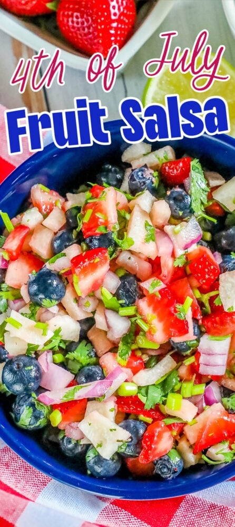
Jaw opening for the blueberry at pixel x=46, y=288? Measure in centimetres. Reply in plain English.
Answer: Measured across, the blueberry at pixel x=46, y=288 comes to 1.4 centimetres.
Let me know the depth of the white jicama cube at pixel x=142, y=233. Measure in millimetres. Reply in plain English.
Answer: The distance between the lens and the white jicama cube at pixel x=142, y=233 is 306 millimetres.
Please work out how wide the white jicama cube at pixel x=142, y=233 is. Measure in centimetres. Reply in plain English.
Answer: In reality, the white jicama cube at pixel x=142, y=233 is 1.1 centimetres wide.
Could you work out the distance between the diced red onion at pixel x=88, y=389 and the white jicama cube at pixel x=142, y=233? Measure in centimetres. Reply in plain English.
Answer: Going straight from the diced red onion at pixel x=88, y=389 to the white jicama cube at pixel x=142, y=233 covers 6.6 centimetres.
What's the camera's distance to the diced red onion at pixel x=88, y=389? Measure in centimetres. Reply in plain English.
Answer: The diced red onion at pixel x=88, y=389 lies at roughly 30.4 centimetres from the camera.
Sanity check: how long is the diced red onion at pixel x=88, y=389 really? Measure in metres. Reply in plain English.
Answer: The span of the diced red onion at pixel x=88, y=389 along its longest direction is 0.035 metres.
